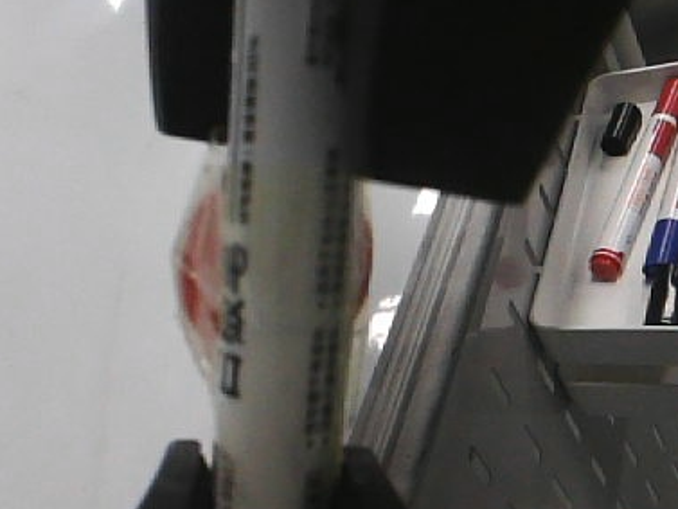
Question: Going by depth from the camera, is the spot at [648, 110] the nearer one relative to the spot at [187, 78]?
Answer: No

Question: Is the spot at [662, 139] further away from the camera than the spot at [92, 53]?
Answer: Yes

Question: Which lies at the greater depth: the spot at [576, 425] or the spot at [328, 234]?
Answer: The spot at [576, 425] is the more distant one.

Question: So is the spot at [222, 493] further from the camera than 2 inches, would you say?
Answer: Yes

Question: Now find how far the spot at [648, 110] is from the spot at [576, 425].
Answer: 7.9 inches

